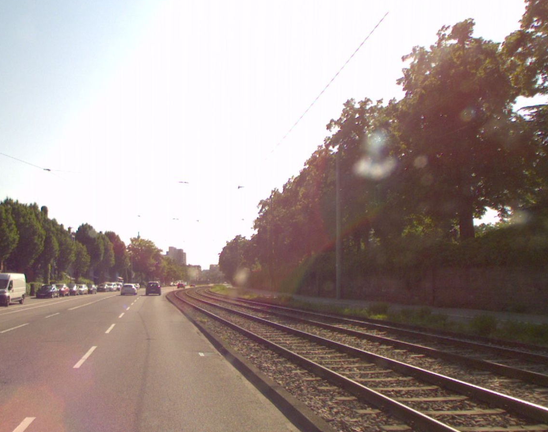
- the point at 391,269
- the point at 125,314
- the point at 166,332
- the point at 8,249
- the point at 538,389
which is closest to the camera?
the point at 538,389

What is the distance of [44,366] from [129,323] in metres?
8.93

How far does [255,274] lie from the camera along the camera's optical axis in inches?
3190

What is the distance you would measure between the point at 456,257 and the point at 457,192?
21.3 feet

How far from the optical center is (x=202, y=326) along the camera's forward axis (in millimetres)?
14837

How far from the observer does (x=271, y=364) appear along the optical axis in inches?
351

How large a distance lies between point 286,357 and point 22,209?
4773cm

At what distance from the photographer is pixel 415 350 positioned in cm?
1135

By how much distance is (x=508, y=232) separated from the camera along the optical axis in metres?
20.9

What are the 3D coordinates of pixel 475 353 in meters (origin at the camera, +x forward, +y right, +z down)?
(11.47, 4.17, 3.03)

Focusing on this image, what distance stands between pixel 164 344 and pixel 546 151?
2298 centimetres

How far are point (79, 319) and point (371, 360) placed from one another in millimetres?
12998

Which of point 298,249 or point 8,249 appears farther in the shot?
point 298,249

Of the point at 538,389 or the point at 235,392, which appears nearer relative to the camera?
the point at 235,392

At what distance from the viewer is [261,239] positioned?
249 ft

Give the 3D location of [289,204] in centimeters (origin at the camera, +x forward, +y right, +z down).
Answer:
(6561, 132, -135)

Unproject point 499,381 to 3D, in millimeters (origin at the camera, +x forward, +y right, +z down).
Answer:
(8225, 3340, 2606)

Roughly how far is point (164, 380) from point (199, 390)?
2.83 ft

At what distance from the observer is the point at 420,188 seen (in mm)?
29272

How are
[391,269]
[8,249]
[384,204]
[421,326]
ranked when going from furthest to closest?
[8,249]
[384,204]
[391,269]
[421,326]

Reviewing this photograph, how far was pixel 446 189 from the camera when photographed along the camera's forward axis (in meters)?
27.1

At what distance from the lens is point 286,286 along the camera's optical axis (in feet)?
173
